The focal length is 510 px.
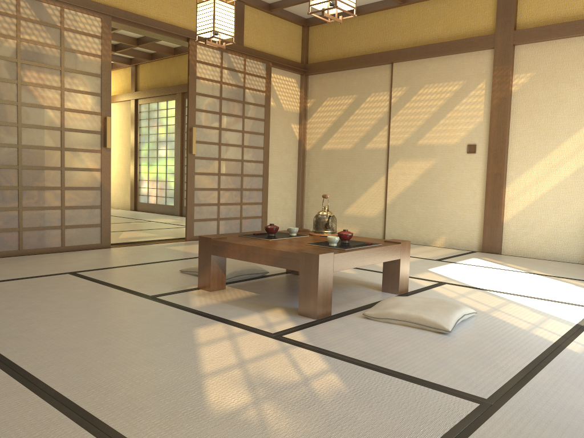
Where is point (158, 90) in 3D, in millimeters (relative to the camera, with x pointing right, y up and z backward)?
(-2496, 2410, -9479)

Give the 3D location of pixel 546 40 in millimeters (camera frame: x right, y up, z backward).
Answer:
(2576, 1809, -5117)

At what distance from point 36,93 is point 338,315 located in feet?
11.2

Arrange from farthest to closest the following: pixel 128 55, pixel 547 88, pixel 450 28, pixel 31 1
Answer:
pixel 128 55 → pixel 450 28 → pixel 547 88 → pixel 31 1

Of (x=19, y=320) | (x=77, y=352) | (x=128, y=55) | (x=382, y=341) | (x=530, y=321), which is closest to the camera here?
(x=77, y=352)

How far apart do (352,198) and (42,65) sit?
3.98 meters

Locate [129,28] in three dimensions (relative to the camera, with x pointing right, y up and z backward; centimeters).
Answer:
(-166, 195, -516)

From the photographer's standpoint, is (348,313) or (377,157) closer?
(348,313)

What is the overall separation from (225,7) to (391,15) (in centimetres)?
305

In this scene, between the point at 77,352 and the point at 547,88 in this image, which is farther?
the point at 547,88

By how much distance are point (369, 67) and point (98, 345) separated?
5383 millimetres

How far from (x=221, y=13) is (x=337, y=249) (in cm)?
220

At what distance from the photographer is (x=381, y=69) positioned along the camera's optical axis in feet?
21.2

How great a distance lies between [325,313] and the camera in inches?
108

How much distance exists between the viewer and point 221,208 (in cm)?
615

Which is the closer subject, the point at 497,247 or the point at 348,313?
the point at 348,313

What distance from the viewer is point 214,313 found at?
108 inches

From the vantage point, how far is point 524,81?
531cm

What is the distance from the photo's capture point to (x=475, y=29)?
562 centimetres

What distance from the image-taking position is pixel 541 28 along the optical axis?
201 inches

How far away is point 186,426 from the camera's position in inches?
59.0

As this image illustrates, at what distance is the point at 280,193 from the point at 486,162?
9.03ft

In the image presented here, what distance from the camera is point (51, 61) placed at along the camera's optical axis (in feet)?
14.8
